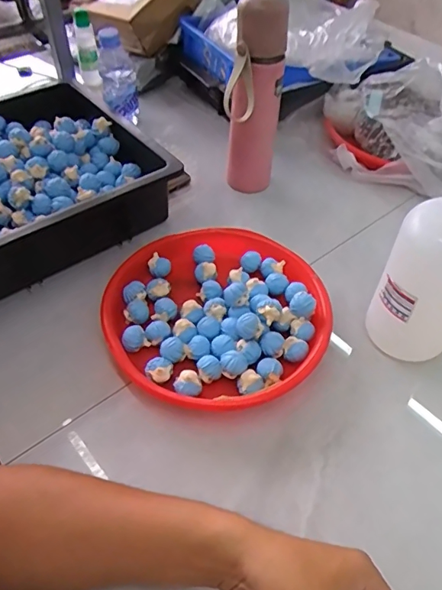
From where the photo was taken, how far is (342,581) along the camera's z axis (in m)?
0.333

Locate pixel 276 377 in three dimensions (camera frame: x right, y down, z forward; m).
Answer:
(0.057, 0.084, 0.489)

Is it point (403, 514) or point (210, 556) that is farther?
point (403, 514)

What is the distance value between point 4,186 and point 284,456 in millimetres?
448

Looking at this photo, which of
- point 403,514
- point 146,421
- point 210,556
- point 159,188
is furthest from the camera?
point 159,188

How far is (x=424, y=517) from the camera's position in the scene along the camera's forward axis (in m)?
0.424

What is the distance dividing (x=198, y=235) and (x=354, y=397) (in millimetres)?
272

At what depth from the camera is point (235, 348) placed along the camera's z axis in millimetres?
501

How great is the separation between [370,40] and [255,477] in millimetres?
832

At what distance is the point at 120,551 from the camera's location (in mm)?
358

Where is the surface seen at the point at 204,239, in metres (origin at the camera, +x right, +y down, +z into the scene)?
(-0.022, -0.071, 0.609)

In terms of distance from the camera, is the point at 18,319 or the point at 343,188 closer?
the point at 18,319

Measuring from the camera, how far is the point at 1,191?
0.571 m

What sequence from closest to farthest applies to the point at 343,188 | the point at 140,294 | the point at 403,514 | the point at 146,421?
the point at 403,514 < the point at 146,421 < the point at 140,294 < the point at 343,188

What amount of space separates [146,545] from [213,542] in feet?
0.172

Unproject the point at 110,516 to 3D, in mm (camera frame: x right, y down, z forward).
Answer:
(-84, 167, 361)

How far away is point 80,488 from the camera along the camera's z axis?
0.372 m

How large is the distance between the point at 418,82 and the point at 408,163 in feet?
0.451

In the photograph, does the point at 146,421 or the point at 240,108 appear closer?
the point at 146,421

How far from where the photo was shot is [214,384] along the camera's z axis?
49.7 centimetres

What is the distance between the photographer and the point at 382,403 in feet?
1.625

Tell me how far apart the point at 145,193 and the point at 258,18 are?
0.795ft

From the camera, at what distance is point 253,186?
70.4 cm
